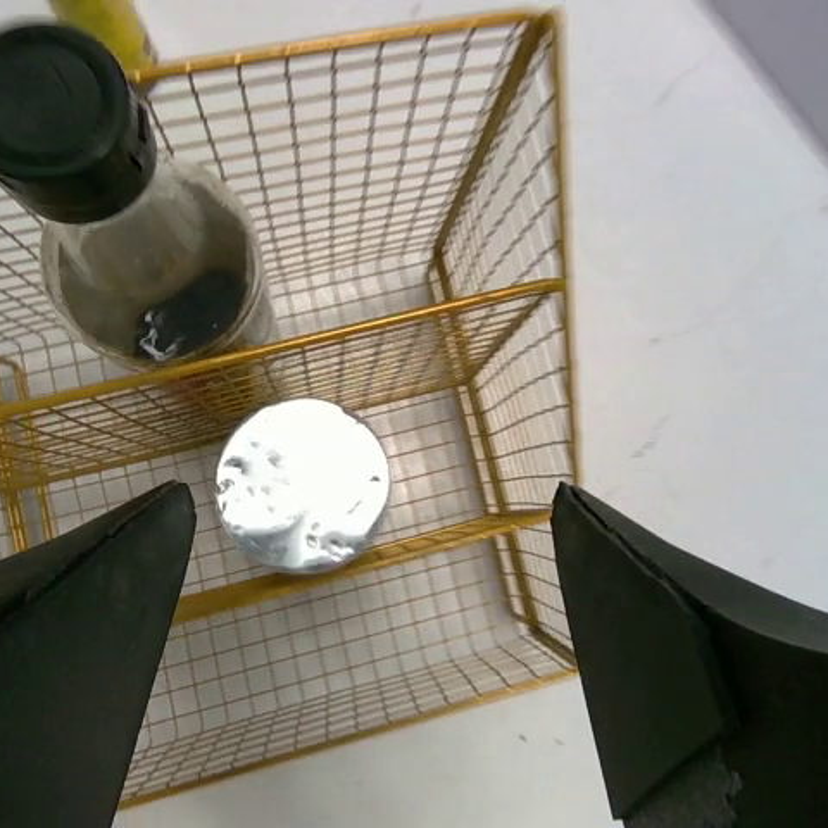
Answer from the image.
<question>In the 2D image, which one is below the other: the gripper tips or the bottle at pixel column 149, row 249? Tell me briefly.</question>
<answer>In the 2D image, the gripper tips are below the bottle at pixel column 149, row 249.</answer>
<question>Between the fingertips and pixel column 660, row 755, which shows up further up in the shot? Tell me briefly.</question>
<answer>In the shot, the fingertips appear further up.</answer>
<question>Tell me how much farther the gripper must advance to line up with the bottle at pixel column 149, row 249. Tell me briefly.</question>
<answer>6.0 cm forward.</answer>
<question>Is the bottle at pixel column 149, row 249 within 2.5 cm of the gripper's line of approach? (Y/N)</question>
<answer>N</answer>
